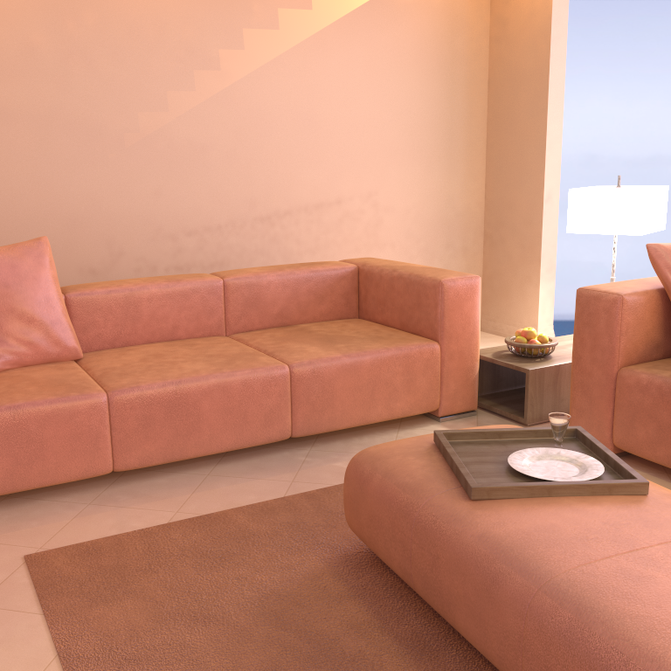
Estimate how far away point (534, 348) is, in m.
3.58
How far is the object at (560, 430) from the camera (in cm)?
223.0
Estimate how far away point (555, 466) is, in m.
2.06
